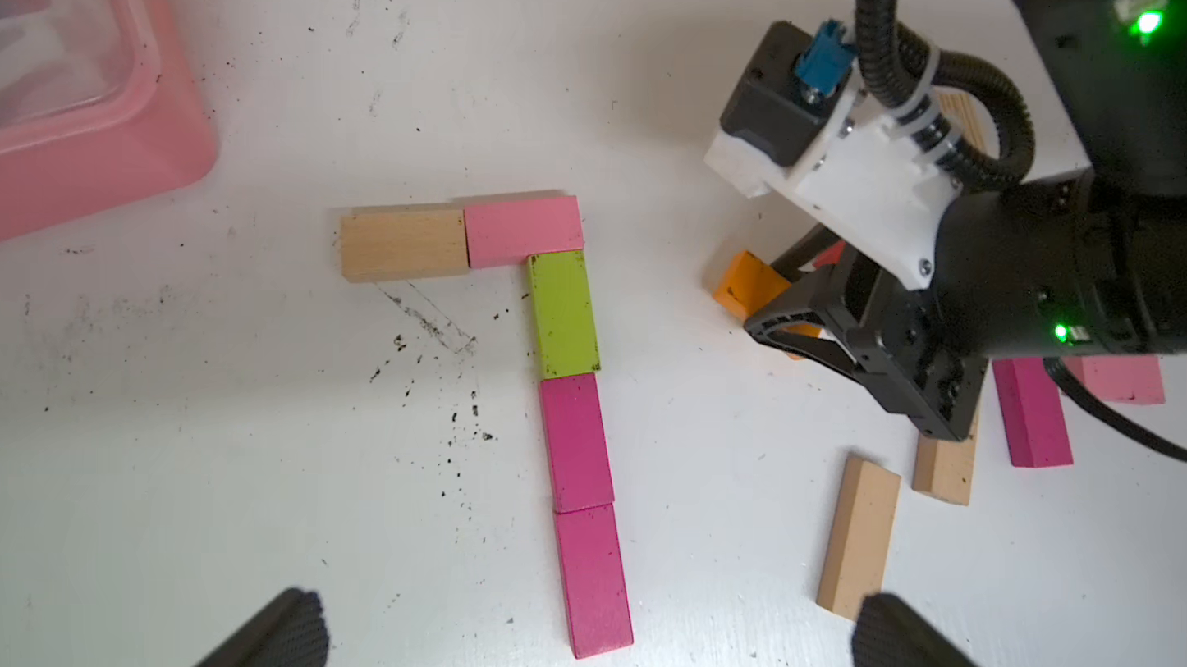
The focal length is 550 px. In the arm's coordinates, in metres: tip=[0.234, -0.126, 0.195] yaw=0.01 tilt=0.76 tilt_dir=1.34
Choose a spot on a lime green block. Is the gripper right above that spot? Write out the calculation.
Lime green block: at (559, 284)
Going straight down, the gripper lands at: (512, 521)
Offset right in the picture ~ 0.018 m
Offset up in the picture ~ 0.108 m
Picture right, in the arm's axes = (cos(yaw), sin(yaw)) = (cos(0.01), sin(0.01)) = (1.000, 0.010)
Picture up, in the arm's axes = (-sin(yaw), cos(yaw)) = (-0.010, 1.000)
Move = offset right * picture right + offset up * picture up = 0.018 * (1.000, 0.010) + 0.108 * (-0.010, 1.000) = (0.017, 0.108) m
New position = tip + move = (0.234, -0.126) + (0.017, 0.108) = (0.251, -0.018) m
Distance to move = sqrt(0.017**2 + 0.108**2) = 0.109 m
Lined up (within 0.02 m)? 0.109 >= 0.02, so no
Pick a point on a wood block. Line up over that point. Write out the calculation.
Wood block: at (570, 397)
Going straight down, the gripper lands at: (512, 521)
Offset right in the picture ~ 0.026 m
Offset up in the picture ~ 0.055 m
Picture right, in the arm's axes = (cos(yaw), sin(yaw)) = (cos(0.01), sin(0.01)) = (1.000, 0.010)
Picture up, in the arm's axes = (-sin(yaw), cos(yaw)) = (-0.010, 1.000)
Move = offset right * picture right + offset up * picture up = 0.026 * (1.000, 0.010) + 0.055 * (-0.010, 1.000) = (0.025, 0.055) m
New position = tip + move = (0.234, -0.126) + (0.025, 0.055) = (0.259, -0.071) m
Distance to move = sqrt(0.025**2 + 0.055**2) = 0.060 m
Lined up to begin with (within 0.02 m)? 0.060 >= 0.02, so no
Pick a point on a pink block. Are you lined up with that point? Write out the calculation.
Pink block: at (587, 530)
Going straight down, the gripper lands at: (512, 521)
Offset right in the picture ~ 0.034 m
Offset up in the picture ~ -0.003 m
Picture right, in the arm's axes = (cos(yaw), sin(yaw)) = (cos(0.01), sin(0.01)) = (1.000, 0.010)
Picture up, in the arm's axes = (-sin(yaw), cos(yaw)) = (-0.010, 1.000)
Move = offset right * picture right + offset up * picture up = 0.034 * (1.000, 0.010) + (-0.003) * (-0.010, 1.000) = (0.034, -0.003) m
New position = tip + move = (0.234, -0.126) + (0.034, -0.003) = (0.268, -0.129) m
Distance to move = sqrt(0.034**2 + (-0.003)**2) = 0.034 m
Lined up (within 0.02 m)? 0.034 >= 0.02, so no
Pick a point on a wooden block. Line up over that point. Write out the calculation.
Wooden block: at (866, 503)
Going straight down, the gripper lands at: (512, 521)
Offset right in the picture ~ 0.183 m
Offset up in the picture ~ 0.005 m
Picture right, in the arm's axes = (cos(yaw), sin(yaw)) = (cos(0.01), sin(0.01)) = (1.000, 0.010)
Picture up, in the arm's axes = (-sin(yaw), cos(yaw)) = (-0.010, 1.000)
Move = offset right * picture right + offset up * picture up = 0.183 * (1.000, 0.010) + 0.005 * (-0.010, 1.000) = (0.183, 0.007) m
New position = tip + move = (0.234, -0.126) + (0.183, 0.007) = (0.417, -0.119) m
Distance to move = sqrt(0.183**2 + 0.007**2) = 0.183 m
Lined up to begin with (within 0.02 m)? 0.183 >= 0.02, so no
